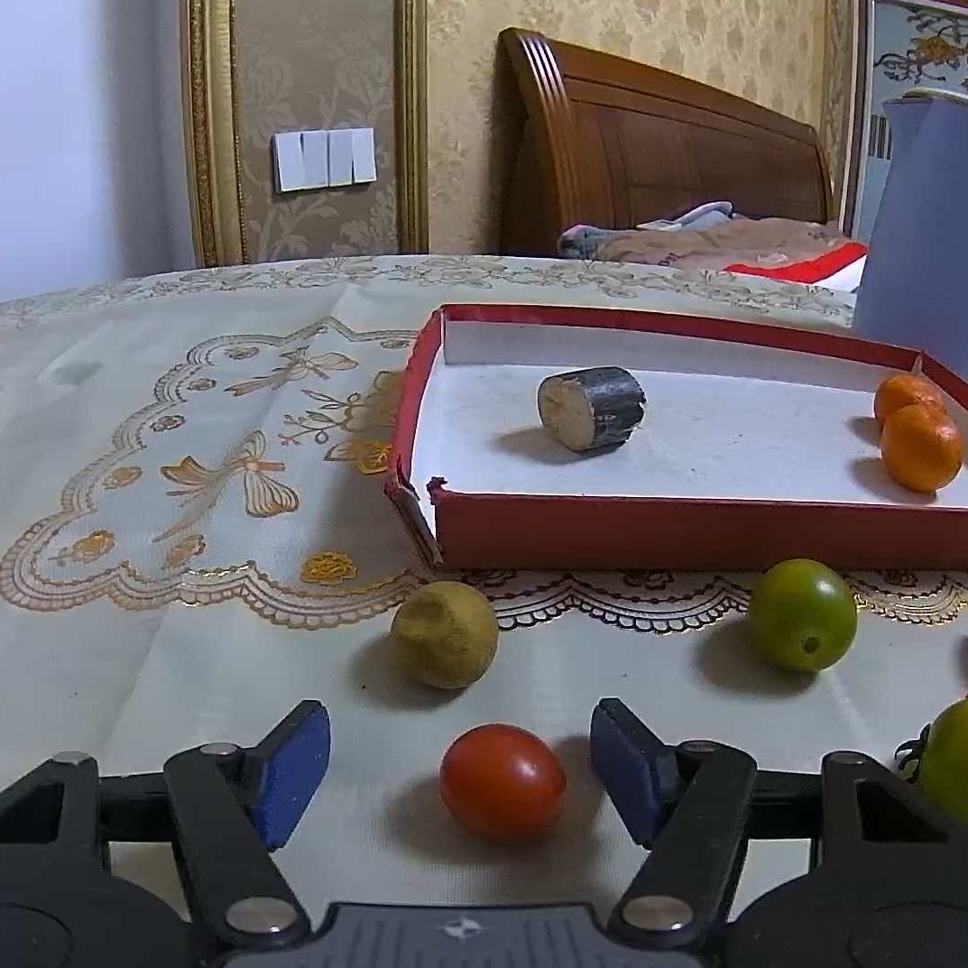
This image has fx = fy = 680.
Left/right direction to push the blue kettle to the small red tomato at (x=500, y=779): left.
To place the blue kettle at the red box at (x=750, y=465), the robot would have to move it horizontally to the left in the image.
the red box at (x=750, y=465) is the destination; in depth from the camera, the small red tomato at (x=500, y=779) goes farther
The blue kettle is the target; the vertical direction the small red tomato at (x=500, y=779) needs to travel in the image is up.
